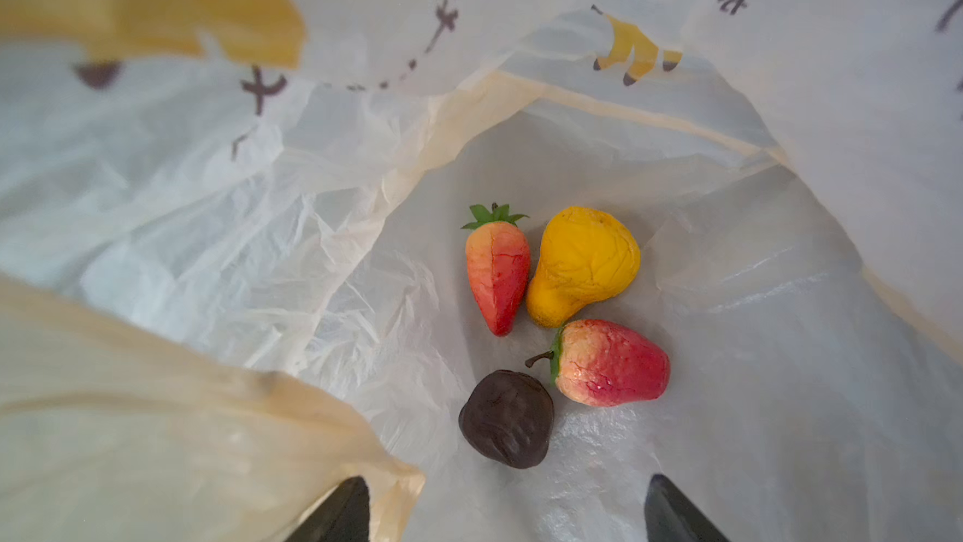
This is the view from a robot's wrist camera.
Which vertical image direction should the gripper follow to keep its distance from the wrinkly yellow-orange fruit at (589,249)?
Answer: down
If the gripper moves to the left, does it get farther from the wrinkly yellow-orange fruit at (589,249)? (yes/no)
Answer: yes
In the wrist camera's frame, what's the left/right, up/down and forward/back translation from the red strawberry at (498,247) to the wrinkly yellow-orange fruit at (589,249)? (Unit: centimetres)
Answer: 5.5 to the right, 0.4 down and 2.3 back
